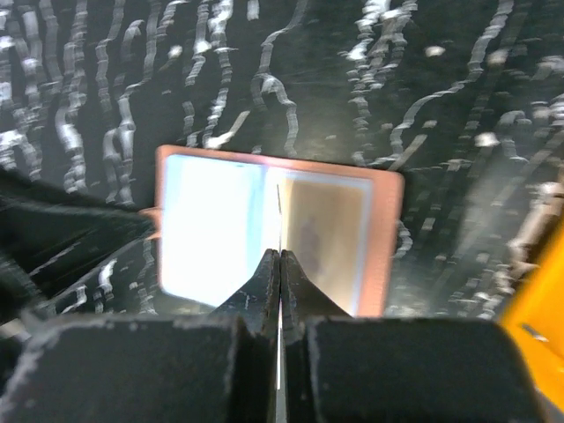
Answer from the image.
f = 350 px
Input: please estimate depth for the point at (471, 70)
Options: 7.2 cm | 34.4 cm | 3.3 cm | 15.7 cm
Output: 15.7 cm
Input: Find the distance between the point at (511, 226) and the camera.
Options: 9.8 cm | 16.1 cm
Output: 16.1 cm
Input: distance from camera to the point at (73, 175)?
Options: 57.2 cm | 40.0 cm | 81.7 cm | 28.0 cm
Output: 28.0 cm
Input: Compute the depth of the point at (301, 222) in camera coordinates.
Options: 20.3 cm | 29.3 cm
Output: 20.3 cm
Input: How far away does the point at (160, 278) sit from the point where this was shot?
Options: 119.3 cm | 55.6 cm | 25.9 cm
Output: 25.9 cm
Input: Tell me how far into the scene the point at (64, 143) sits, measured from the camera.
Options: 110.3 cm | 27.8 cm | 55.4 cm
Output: 27.8 cm
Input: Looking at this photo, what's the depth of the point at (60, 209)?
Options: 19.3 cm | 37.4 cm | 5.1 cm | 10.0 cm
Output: 19.3 cm
